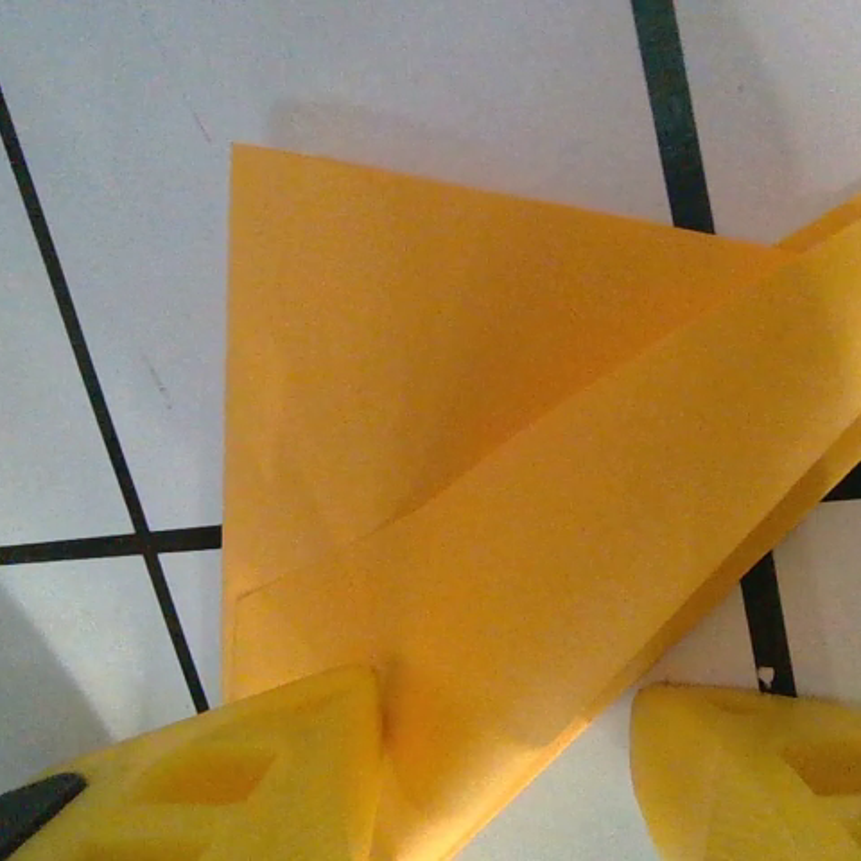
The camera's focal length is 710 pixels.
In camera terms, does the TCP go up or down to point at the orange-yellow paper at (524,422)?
Up.
